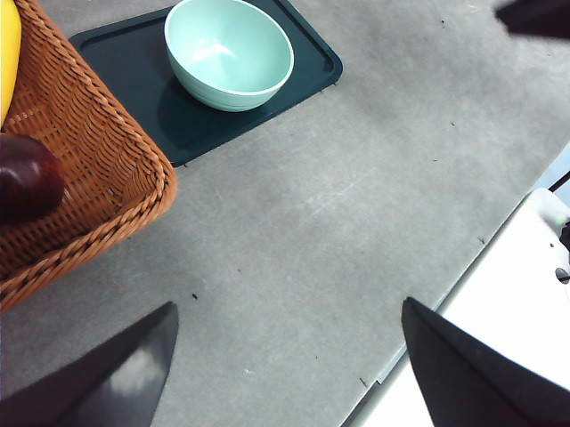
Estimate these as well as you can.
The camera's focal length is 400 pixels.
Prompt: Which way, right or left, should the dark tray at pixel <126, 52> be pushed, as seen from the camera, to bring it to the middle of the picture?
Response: right

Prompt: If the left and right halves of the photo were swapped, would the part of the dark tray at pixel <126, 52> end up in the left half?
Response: no

